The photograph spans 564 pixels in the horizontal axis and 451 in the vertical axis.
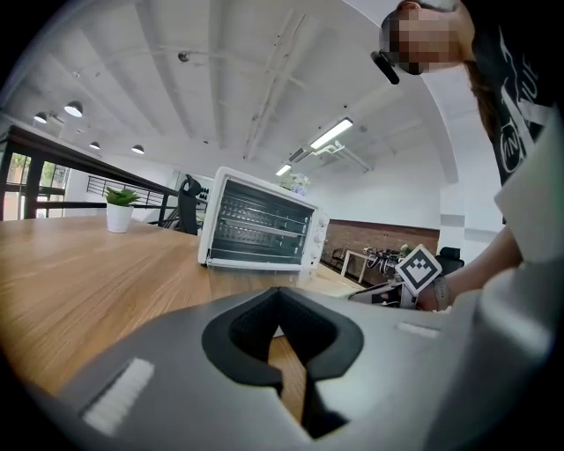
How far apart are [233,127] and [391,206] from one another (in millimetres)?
4963

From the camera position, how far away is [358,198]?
3.219 metres

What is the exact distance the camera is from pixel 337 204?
3.936m

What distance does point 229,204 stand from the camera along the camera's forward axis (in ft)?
1.160

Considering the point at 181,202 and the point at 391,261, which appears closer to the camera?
the point at 181,202

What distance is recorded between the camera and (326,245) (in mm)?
4085

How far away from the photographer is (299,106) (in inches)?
91.87

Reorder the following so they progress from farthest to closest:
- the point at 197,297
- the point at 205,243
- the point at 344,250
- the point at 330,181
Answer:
the point at 330,181, the point at 344,250, the point at 205,243, the point at 197,297

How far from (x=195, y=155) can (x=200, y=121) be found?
166.6 centimetres

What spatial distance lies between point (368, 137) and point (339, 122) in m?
1.085

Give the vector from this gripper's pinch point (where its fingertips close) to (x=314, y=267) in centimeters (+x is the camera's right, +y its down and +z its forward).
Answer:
(13.1, 12.1, 38.4)

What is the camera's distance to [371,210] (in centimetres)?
280.6

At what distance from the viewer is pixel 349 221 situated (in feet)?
11.178

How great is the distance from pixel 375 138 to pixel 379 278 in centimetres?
308.3

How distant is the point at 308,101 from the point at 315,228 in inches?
120.87

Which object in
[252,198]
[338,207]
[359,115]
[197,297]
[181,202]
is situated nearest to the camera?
[197,297]

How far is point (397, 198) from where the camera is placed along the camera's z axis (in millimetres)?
2221

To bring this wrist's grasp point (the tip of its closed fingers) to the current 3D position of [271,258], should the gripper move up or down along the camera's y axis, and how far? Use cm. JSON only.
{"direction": "down", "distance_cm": 7.2}

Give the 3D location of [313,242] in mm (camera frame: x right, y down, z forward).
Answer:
(128, 74, 477)

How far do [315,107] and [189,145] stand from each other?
524.7 centimetres

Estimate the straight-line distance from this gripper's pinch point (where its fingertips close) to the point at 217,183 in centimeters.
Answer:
29.0

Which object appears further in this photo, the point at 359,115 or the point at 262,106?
the point at 262,106

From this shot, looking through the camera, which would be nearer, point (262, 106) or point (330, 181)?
point (262, 106)

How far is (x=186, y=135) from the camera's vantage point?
14.504ft

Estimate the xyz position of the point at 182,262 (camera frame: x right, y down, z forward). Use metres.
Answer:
(-0.271, 0.112, 0.321)

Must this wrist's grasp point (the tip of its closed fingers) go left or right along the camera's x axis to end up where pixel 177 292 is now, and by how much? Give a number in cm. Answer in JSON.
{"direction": "left", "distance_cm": 19.4}

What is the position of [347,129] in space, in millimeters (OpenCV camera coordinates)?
(1545, -2079, 2408)
